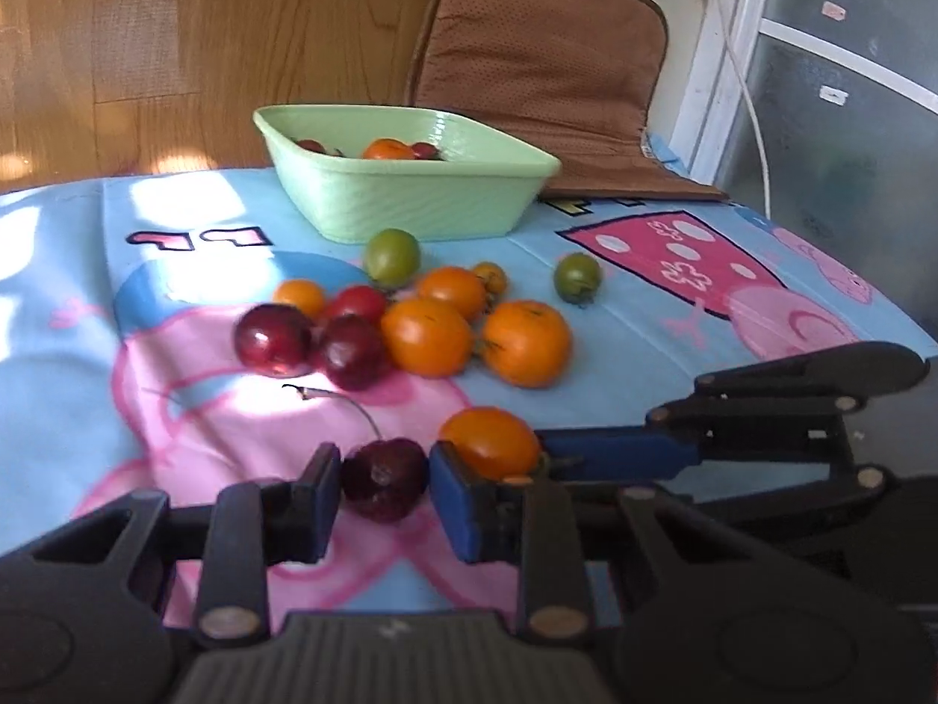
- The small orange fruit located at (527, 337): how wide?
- 0.037 m
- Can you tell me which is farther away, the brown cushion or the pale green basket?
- The brown cushion
